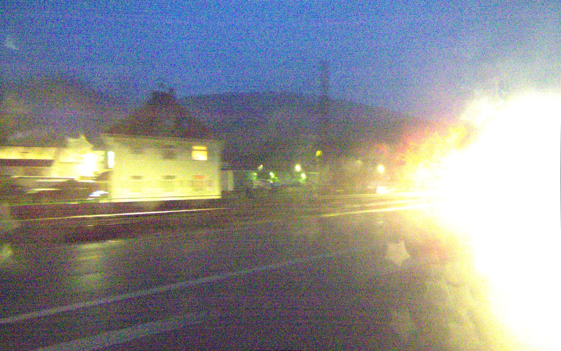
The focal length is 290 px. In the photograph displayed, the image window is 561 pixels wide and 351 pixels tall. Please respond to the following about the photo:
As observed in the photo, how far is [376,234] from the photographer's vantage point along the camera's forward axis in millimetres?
7364

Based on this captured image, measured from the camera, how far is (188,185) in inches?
1394

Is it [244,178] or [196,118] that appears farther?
[244,178]

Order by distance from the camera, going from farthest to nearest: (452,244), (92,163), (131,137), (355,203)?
1. (92,163)
2. (131,137)
3. (355,203)
4. (452,244)

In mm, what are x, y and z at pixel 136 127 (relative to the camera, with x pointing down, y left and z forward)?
(-5459, 16510, 32539)

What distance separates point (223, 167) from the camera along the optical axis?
3917 centimetres

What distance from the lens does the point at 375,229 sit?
8.19 metres

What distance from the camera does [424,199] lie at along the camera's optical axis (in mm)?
18552

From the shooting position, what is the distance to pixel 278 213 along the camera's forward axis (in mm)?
11168

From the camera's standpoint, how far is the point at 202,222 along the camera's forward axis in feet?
30.0

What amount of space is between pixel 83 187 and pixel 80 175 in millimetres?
13811

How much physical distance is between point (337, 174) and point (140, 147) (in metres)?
35.7

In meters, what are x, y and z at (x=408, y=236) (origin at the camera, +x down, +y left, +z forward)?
(1.43, -3.17, 7.28)

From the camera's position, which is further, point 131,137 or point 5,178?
point 5,178

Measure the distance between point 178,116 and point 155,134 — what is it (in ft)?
14.8

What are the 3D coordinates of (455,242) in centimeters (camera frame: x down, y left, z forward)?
(141, -388, 648)

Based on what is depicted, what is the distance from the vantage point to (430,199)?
19285 millimetres

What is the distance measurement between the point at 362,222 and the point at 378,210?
385 cm

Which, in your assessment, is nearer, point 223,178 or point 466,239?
point 466,239

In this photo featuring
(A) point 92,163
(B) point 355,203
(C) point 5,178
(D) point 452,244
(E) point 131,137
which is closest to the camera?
(D) point 452,244

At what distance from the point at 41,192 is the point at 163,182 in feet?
61.2

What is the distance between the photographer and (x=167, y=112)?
36.1 meters

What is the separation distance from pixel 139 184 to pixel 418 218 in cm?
3100
